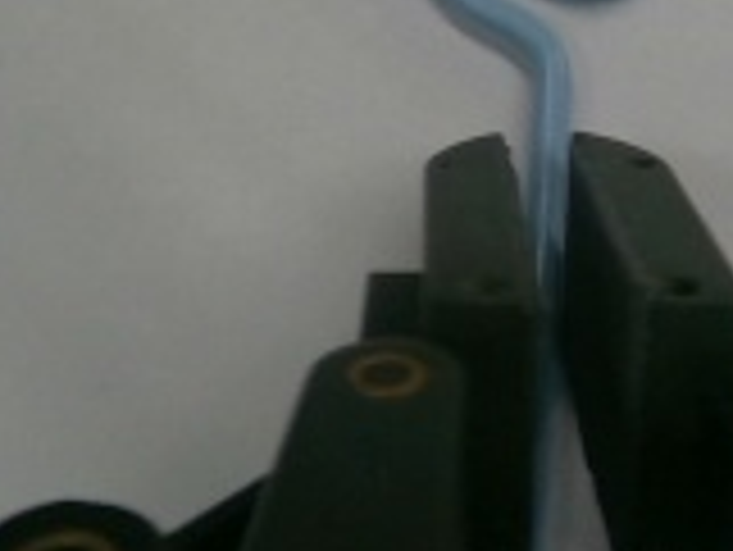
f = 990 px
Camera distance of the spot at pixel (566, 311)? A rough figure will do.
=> 4 inches
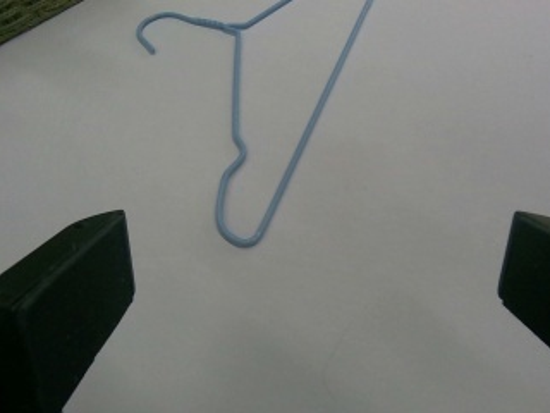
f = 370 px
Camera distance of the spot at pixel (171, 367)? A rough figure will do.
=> 8 inches
